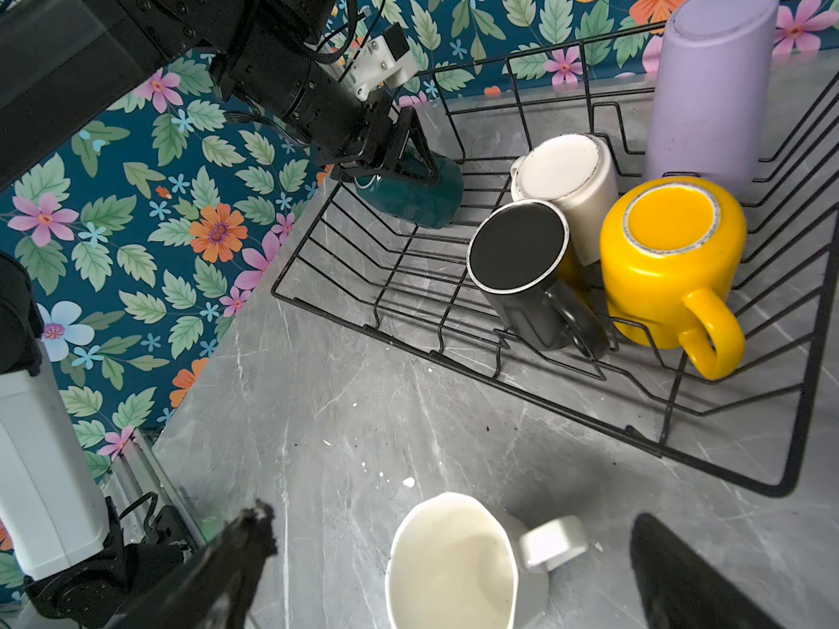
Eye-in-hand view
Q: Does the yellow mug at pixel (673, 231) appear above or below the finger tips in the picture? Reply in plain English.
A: The yellow mug at pixel (673, 231) appears above the finger tips in the picture.
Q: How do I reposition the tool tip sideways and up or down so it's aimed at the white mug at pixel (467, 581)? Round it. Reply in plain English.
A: Along its own axes, the gripper should go toward the white mug at pixel (467, 581) by 2cm to the right and 22cm down.
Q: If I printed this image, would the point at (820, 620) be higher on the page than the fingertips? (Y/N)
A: N.
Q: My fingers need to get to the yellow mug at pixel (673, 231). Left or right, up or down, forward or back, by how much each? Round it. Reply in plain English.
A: To land the fingertips on the yellow mug at pixel (673, 231), translate the gripper 14cm to the right, 3cm up and 16cm forward.
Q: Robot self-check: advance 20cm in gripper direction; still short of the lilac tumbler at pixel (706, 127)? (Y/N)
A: Y
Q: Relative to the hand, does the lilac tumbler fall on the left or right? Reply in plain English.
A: In this image, the lilac tumbler sits on the gripper's right.
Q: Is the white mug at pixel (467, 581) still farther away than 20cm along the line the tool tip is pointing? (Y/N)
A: N
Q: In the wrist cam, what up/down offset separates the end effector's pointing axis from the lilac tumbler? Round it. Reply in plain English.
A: Relative to where the jaws point in the wrist view, the lilac tumbler is 8cm up.
